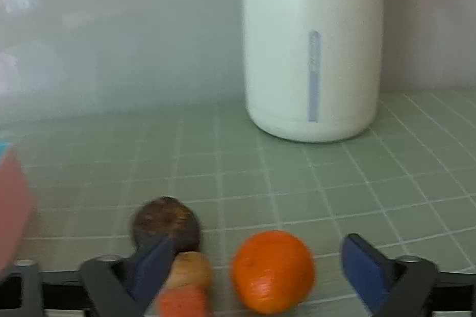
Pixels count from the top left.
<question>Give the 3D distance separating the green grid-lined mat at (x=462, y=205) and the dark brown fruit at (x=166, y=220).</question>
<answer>Close to 21 centimetres.</answer>
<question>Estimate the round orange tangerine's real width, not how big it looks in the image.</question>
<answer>Around 4 centimetres, I'd say.</answer>
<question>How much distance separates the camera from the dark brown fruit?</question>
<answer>Around 22 centimetres.</answer>
